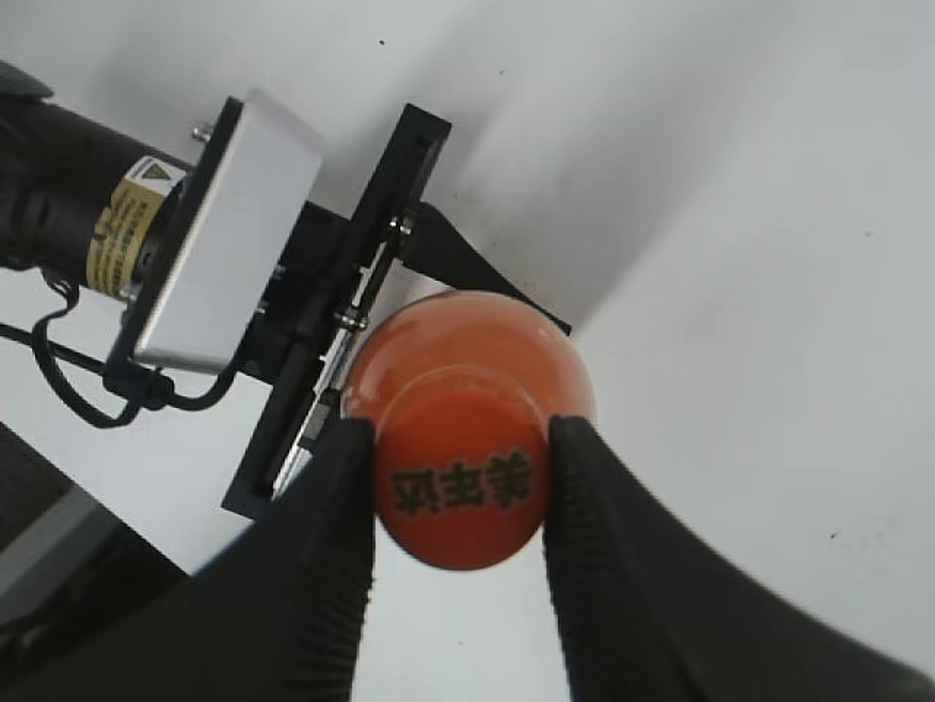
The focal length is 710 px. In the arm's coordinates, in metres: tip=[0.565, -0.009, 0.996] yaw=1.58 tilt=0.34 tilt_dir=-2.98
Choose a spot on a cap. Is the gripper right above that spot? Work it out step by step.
Cap: at (460, 490)
Going straight down, the gripper lands at: (464, 474)
Error right in the picture ≈ 0.000 m
Error up in the picture ≈ 0.000 m
Picture right, in the arm's axes = (cos(yaw), sin(yaw)) = (cos(1.58), sin(1.58)) = (-0.009, 1.000)
Picture up, in the arm's axes = (-sin(yaw), cos(yaw)) = (-1.000, -0.009)
Move = error right × picture right + error up × picture up = 0.000 × (-0.009, 1.000) + 0.000 × (-1.000, -0.009) = (0.000, 0.000) m
Goal = tip + move = (0.565, -0.009) + (0.000, 0.000) = (0.565, -0.009) m
Length of the move = √(0.000² + 0.000²) = 0.000 m
Lined up (within 0.02 m)? 0.000 < 0.02, so yes
